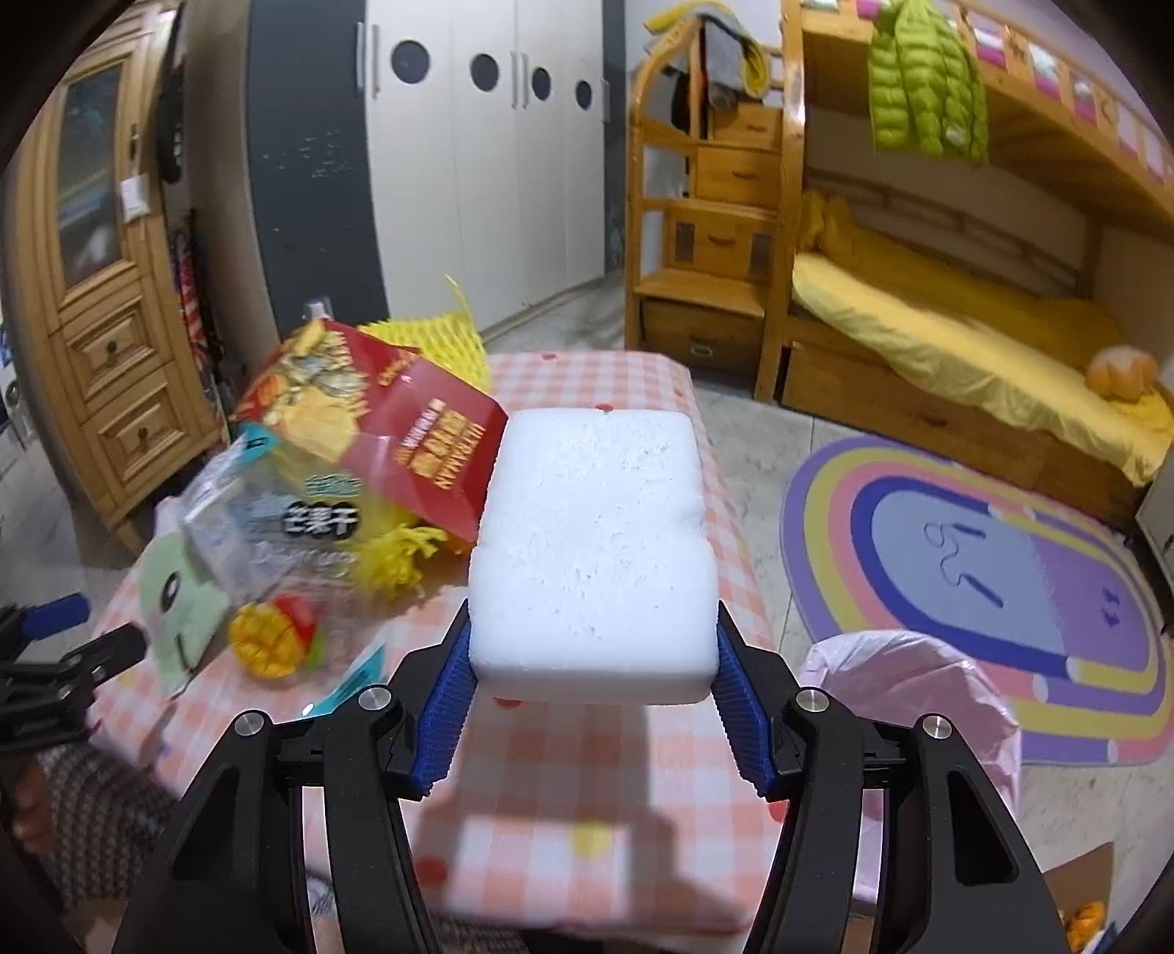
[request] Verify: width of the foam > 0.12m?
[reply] no
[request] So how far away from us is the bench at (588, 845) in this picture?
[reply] 0.124m
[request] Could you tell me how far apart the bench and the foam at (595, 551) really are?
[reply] 0.107m
